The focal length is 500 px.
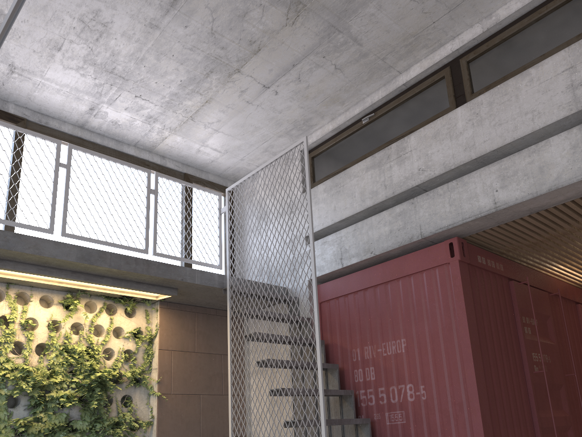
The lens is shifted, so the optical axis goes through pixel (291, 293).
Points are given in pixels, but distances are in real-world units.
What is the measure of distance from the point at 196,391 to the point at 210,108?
129 inches

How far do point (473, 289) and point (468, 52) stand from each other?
2288mm

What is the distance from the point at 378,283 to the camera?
5247 mm

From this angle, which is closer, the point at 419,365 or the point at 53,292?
the point at 419,365

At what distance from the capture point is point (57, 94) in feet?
17.5

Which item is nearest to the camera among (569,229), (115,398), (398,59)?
(569,229)

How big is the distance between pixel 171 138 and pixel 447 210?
354cm

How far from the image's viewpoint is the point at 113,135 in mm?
6113

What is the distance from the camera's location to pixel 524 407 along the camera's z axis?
484 cm

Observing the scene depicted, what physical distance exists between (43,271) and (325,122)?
361cm

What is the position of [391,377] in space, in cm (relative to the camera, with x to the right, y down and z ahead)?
(101, 83, 497)

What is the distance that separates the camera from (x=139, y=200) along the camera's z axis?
246 inches

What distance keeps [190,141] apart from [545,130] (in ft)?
13.4

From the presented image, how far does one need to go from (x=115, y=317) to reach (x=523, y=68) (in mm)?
4779

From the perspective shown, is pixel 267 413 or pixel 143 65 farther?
pixel 267 413

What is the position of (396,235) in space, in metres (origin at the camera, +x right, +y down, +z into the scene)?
(1.06, -0.58, 5.03)

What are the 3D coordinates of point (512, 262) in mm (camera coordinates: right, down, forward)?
(2402, -336, 5394)

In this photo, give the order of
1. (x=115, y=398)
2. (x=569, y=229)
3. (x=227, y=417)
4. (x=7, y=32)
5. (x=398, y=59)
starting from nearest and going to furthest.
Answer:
(x=7, y=32)
(x=569, y=229)
(x=398, y=59)
(x=115, y=398)
(x=227, y=417)

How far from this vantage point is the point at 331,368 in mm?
5306

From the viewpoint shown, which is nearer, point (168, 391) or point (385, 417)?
point (385, 417)

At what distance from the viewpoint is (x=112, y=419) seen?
5.30 metres

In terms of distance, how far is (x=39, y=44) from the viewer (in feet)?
15.3

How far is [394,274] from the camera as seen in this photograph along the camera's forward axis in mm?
5102
